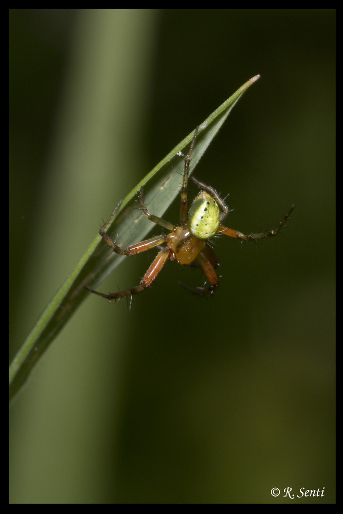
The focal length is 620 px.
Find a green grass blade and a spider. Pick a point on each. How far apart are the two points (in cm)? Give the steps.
Green grass blade: pixel (122, 234), depth ≈ 3.9 cm
Spider: pixel (185, 235), depth ≈ 4.9 cm
Difference across the image ≈ 0.4 cm
Depth difference = 4.9 - 3.9 = 1.0 cm
Distance = √(difference across the image² + depth difference²) = √(0.4² + 1.0²) = 1.1 cm
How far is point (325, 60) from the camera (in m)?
0.06
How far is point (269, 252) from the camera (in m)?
0.06
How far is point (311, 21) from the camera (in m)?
0.06
